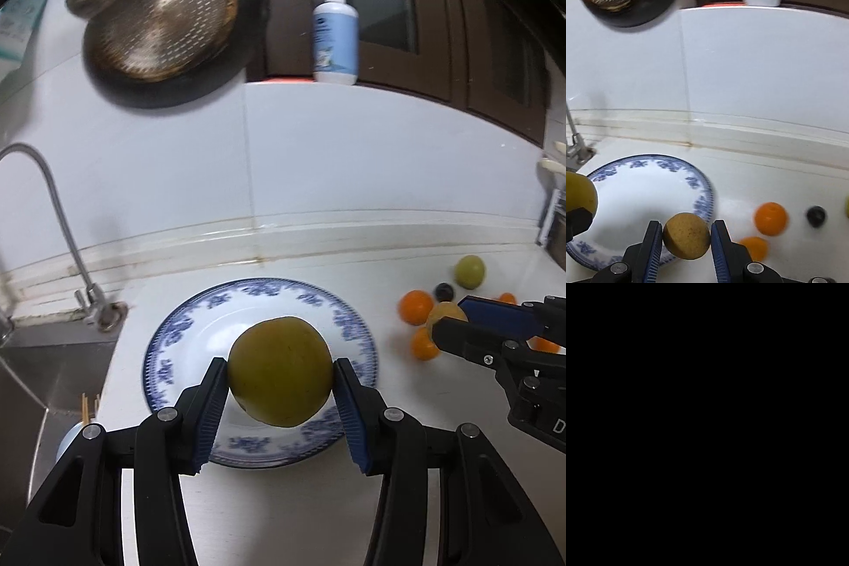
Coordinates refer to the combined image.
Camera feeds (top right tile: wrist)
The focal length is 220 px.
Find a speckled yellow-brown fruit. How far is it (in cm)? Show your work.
Location: (687, 235)
Endpoints: (686, 212), (686, 259)
Size in pixels = 259 - 212 = 47 px
Physical size ≈ 2.6 cm
Depth = focal length × physical size / size in pixels = 220 × 2.6 / 47 = 12.2 cm
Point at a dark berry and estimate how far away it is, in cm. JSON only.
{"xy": [816, 215], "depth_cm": 22.3}
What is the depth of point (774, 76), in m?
0.291
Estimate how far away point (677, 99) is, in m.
0.382
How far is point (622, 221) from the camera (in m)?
0.271
